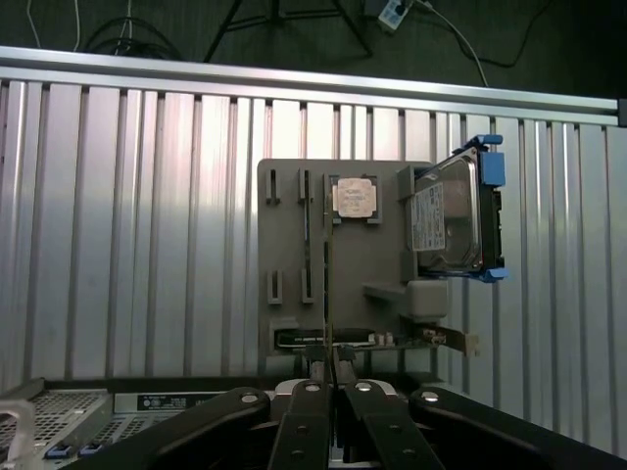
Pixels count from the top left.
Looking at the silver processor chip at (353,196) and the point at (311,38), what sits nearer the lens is the silver processor chip at (353,196).
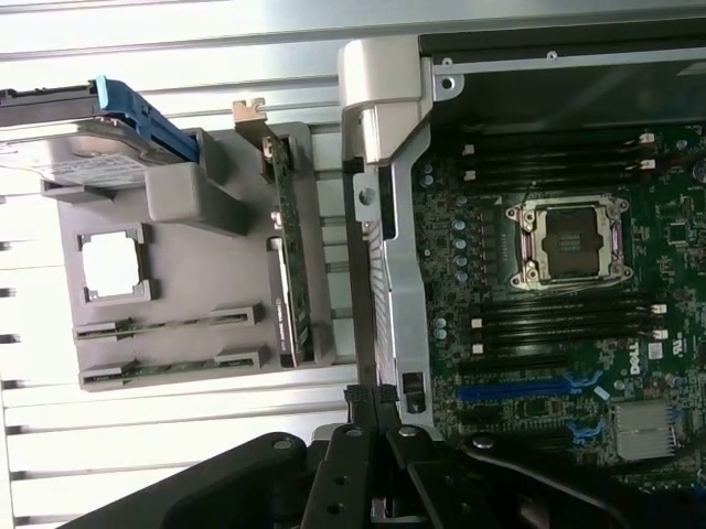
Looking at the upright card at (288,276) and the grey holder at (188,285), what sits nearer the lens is the upright card.
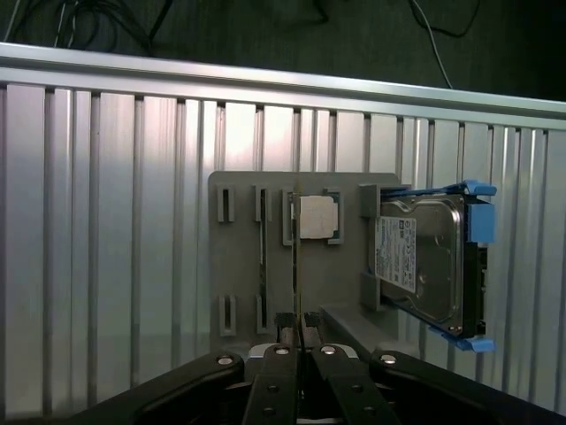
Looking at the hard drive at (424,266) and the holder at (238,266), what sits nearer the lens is the hard drive.
